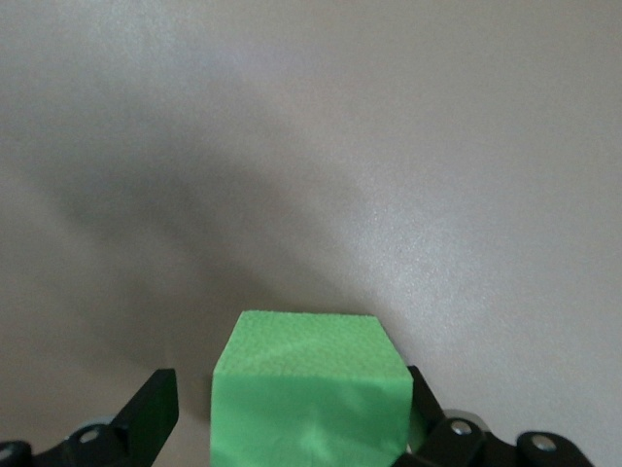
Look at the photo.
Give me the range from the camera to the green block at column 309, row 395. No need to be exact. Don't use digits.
eleven centimetres
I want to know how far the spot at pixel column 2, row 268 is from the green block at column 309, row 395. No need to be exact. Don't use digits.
fifteen centimetres
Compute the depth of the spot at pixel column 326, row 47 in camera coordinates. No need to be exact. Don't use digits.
sixteen centimetres
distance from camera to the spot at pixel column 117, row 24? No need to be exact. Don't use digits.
sixteen centimetres
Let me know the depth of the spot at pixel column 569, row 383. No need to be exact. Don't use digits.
seventeen centimetres
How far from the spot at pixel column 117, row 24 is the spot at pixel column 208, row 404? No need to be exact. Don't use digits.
seventeen centimetres
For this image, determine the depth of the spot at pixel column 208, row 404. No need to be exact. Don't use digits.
seventeen centimetres
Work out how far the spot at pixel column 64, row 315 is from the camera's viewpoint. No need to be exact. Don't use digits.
sixteen centimetres
